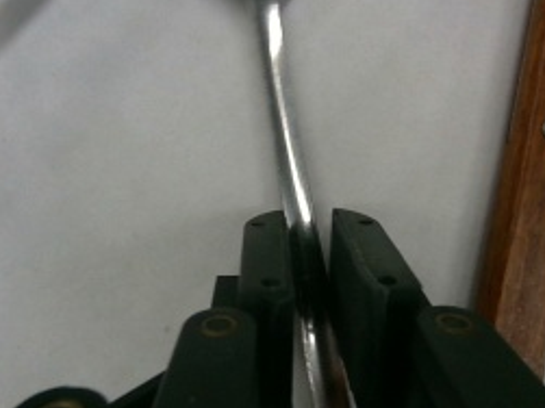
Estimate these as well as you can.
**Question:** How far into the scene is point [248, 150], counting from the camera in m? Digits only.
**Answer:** 0.111

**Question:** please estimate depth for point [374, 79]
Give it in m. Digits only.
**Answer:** 0.113

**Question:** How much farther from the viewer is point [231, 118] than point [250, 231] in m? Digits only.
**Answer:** 0.022

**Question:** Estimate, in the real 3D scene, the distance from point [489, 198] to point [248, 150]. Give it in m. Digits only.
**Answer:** 0.059

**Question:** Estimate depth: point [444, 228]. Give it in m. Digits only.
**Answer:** 0.113

